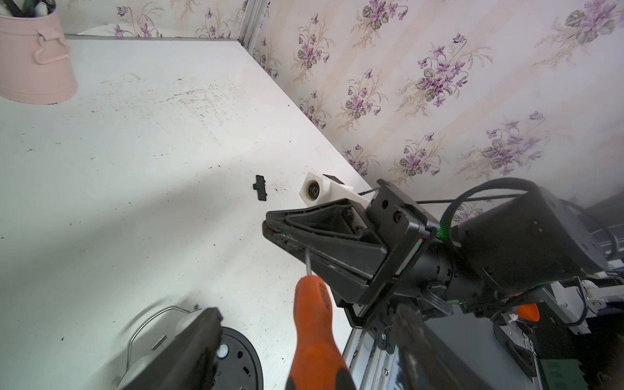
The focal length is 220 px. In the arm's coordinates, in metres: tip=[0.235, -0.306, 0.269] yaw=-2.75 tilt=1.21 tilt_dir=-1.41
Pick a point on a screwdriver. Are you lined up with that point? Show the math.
Screwdriver: at (319, 370)
Spot straight below the gripper: (308, 315)
Gap right in the image ≈ -0.005 m (as if seen from straight overhead; perspective puts the point's pixel right of the landing spot)
Gap up in the image ≈ -0.018 m
Image right, in the arm's axes = (cos(yaw), sin(yaw)) = (cos(-2.75), sin(-2.75)) = (-0.924, -0.382)
Image up, in the arm's axes = (-sin(yaw), cos(yaw)) = (0.382, -0.924)
Move = gap right × image right + gap up × image up = -0.005 × (-0.924, -0.382) + (-0.018) × (0.382, -0.924) = (-0.002, 0.019) m
Goal = tip + move = (0.235, -0.306) + (-0.002, 0.019) = (0.233, -0.287) m
Distance to move = √((-0.002)² + 0.019²) = 0.019 m
Lined up (within 0.02 m)? 0.019 < 0.02, so yes
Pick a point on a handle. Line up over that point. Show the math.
Handle: at (48, 34)
Spot straight below the gripper: (308, 315)
Gap right in the image ≈ -0.279 m
Gap up in the image ≈ 0.291 m
Image right, in the arm's axes = (cos(yaw), sin(yaw)) = (cos(-2.75), sin(-2.75)) = (-0.924, -0.382)
Image up, in the arm's axes = (-sin(yaw), cos(yaw)) = (0.382, -0.924)
Move = gap right × image right + gap up × image up = -0.279 × (-0.924, -0.382) + 0.291 × (0.382, -0.924) = (0.369, -0.162) m
Goal = tip + move = (0.235, -0.306) + (0.369, -0.162) = (0.604, -0.468) m
Distance to move = √(0.369² + (-0.162)²) = 0.403 m
Lined up before the move (within 0.02 m)? 0.403 ≥ 0.02, so no
